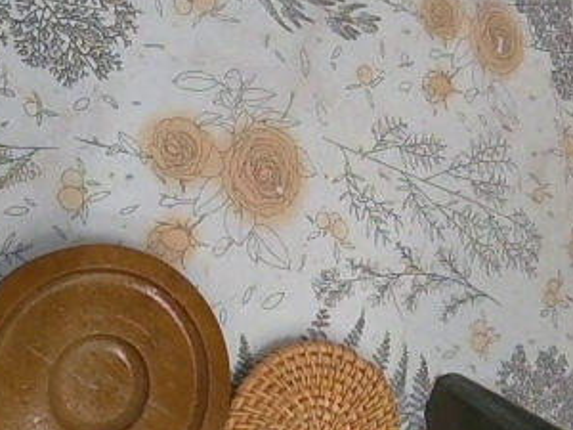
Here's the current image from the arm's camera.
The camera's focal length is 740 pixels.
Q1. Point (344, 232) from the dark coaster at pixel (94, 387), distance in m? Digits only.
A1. 0.140

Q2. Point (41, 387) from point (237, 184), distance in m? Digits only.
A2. 0.120

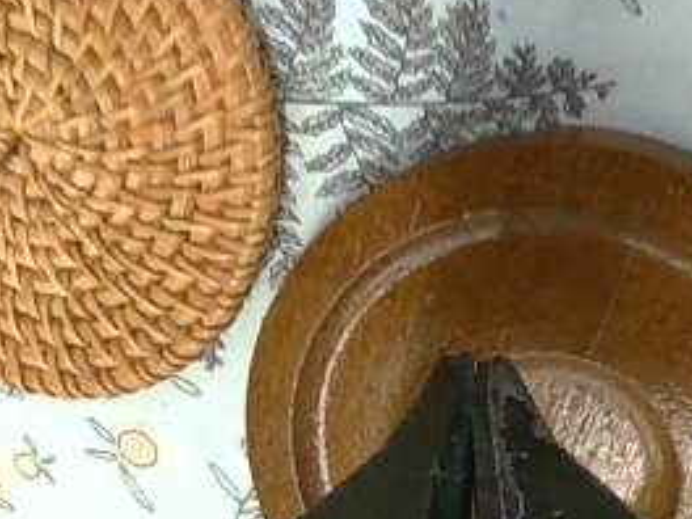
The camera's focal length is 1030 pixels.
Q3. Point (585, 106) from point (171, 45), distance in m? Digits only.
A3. 0.068

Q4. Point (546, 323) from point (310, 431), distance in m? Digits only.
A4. 0.047

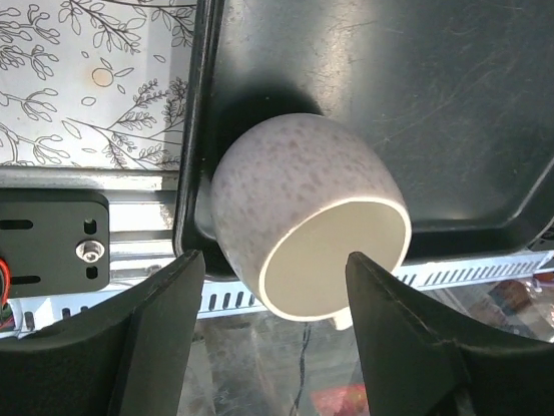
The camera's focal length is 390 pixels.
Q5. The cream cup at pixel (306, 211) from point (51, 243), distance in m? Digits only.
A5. 0.151

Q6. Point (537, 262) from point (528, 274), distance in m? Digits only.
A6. 0.020

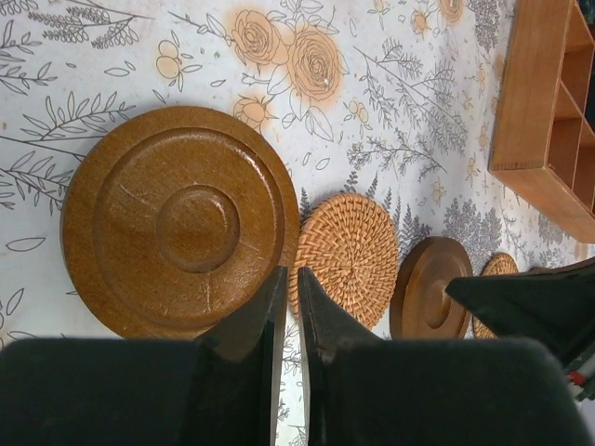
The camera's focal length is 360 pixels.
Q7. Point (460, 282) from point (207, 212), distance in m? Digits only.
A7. 0.195

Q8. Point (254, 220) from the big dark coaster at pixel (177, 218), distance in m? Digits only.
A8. 0.039

